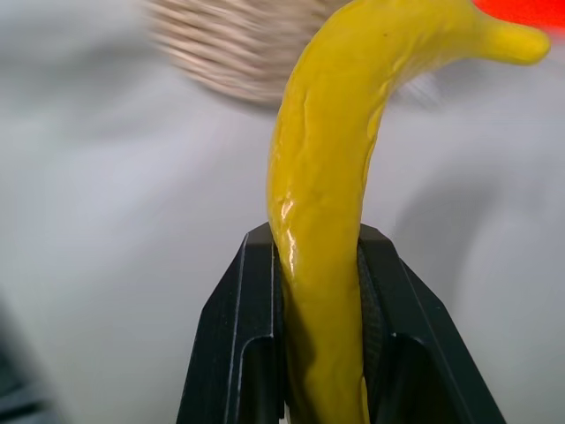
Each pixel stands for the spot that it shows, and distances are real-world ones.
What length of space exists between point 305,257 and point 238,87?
0.18 meters

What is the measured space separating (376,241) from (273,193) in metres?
0.02

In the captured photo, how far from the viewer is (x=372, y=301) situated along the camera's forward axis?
0.06m

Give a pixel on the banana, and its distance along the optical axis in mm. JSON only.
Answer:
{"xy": [330, 194], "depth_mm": 69}

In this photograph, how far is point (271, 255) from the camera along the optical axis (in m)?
0.07

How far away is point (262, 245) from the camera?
7.2cm

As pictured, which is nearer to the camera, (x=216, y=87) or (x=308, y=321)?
(x=308, y=321)

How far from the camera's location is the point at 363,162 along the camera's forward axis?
73 millimetres

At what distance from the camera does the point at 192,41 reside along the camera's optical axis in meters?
0.21

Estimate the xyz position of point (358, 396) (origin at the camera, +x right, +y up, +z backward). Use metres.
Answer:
(0.015, -0.035, -0.065)

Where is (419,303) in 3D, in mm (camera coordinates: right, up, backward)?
(25, -16, -61)

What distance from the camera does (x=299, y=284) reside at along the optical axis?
0.07 m

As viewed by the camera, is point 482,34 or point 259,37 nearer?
point 482,34

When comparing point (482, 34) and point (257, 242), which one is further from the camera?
point (482, 34)

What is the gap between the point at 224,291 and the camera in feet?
0.20

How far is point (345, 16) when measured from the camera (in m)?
0.08
